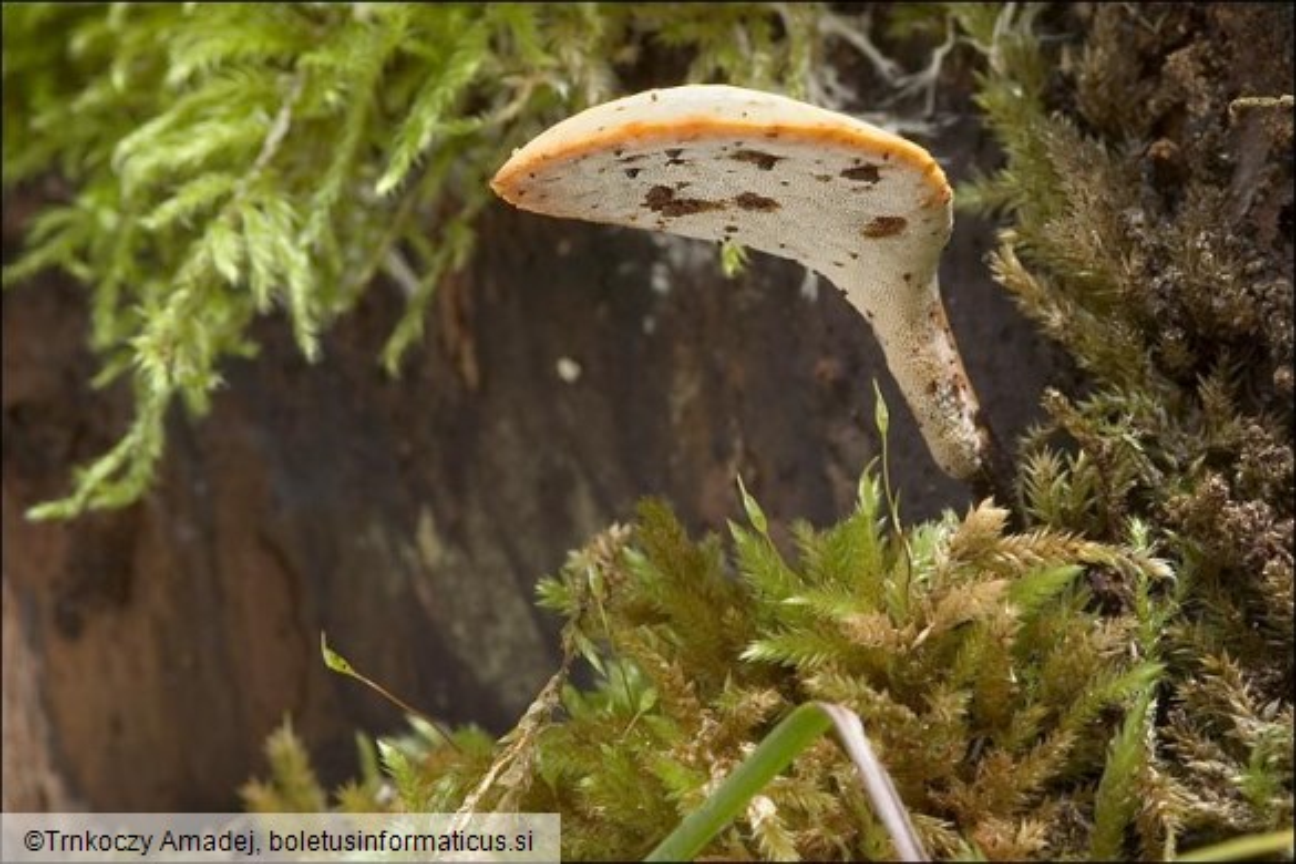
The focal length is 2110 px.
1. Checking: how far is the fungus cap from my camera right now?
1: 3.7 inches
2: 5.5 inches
2
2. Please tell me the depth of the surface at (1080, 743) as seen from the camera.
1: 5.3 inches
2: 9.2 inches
1
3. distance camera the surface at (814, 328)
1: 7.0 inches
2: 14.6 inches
1
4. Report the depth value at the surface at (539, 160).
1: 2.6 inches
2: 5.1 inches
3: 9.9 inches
2
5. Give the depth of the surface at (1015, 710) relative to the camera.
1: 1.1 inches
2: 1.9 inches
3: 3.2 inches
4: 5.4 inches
4
